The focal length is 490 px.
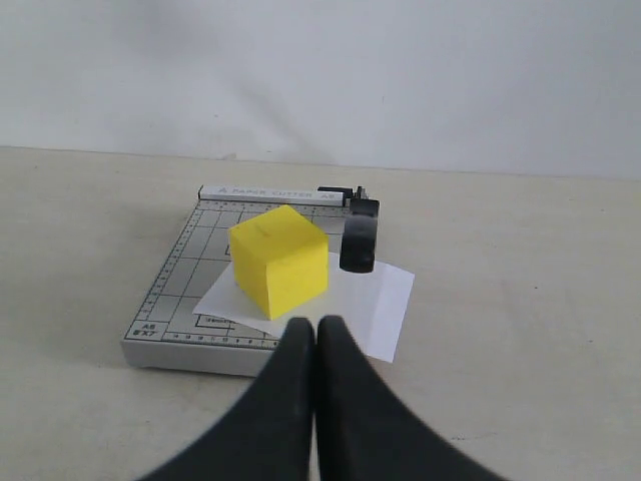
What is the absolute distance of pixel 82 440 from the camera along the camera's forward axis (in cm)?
37.1

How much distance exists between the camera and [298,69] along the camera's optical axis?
62.8 centimetres

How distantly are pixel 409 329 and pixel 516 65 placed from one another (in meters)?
0.344

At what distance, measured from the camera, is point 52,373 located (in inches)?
16.53

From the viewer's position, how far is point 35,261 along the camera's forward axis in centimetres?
53.8

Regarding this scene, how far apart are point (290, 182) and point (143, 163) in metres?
0.220

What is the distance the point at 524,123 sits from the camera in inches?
24.80

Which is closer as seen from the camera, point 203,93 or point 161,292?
point 161,292

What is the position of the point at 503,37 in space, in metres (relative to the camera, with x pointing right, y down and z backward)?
(0.215, -0.200, -0.571)

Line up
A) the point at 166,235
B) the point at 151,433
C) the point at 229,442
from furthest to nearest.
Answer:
the point at 166,235 > the point at 151,433 > the point at 229,442

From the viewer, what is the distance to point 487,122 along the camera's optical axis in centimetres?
63.6

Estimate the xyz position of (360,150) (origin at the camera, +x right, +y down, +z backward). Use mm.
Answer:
(62, -86, -685)

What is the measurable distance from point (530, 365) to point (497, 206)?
0.238 metres

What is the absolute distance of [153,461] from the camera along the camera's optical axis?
0.358 metres

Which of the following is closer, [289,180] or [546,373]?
[546,373]

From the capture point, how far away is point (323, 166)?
702 mm

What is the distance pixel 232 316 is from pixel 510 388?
235 mm

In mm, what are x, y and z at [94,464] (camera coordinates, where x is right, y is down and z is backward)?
(-158, 179, -357)

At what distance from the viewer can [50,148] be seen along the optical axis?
754 millimetres

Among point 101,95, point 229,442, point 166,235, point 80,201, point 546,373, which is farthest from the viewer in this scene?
point 101,95

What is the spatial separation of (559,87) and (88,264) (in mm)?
575

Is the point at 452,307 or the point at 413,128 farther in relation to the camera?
the point at 413,128

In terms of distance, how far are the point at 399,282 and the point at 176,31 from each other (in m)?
0.415
